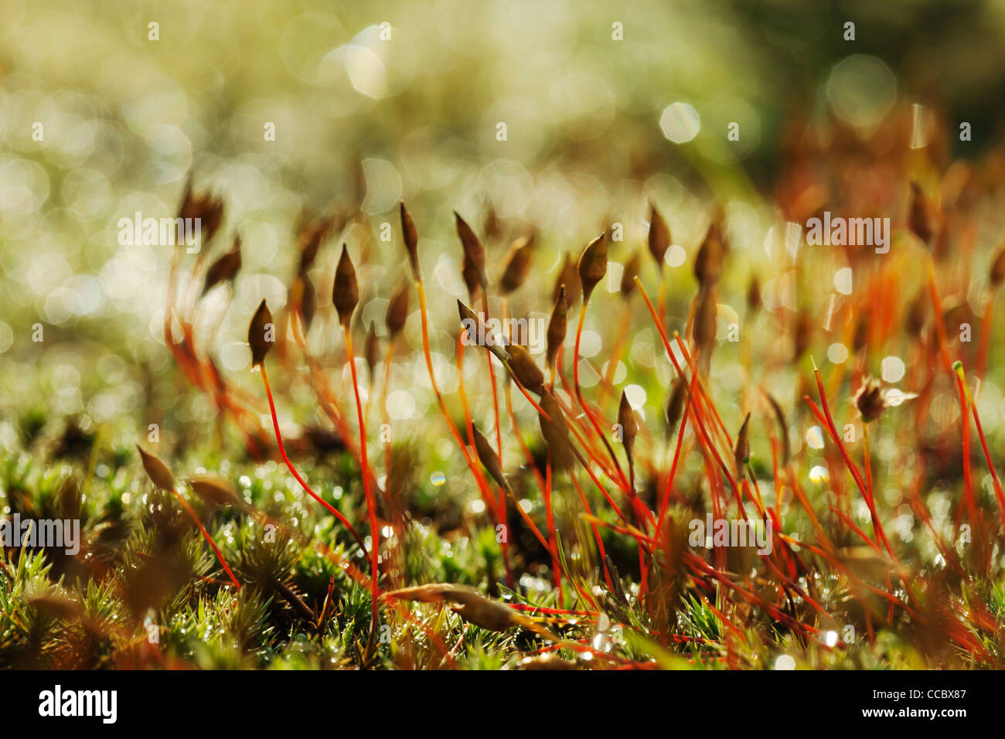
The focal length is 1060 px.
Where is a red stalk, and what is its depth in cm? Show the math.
Location: (367, 484)
Endpoints: (345, 327), (376, 625)
Size in the image = sqrt((376 - 345)**2 + (625 - 327)**2) = 300 px
Physical size ~ 3.1 cm
Distance = focal length * physical size / size in the image = 1060 * 3.1 / 300 = 11.0 cm
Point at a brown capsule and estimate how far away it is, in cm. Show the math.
Location: (465, 604)
Endpoints: (384, 594), (531, 624)
Size in the image = sqrt((531 - 384)**2 + (624 - 594)**2) = 150 px
Physical size ~ 1.4 cm
Distance = focal length * physical size / size in the image = 1060 * 1.4 / 150 = 9.9 cm
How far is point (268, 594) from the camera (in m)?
0.115
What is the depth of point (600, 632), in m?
0.107
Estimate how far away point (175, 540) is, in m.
0.109
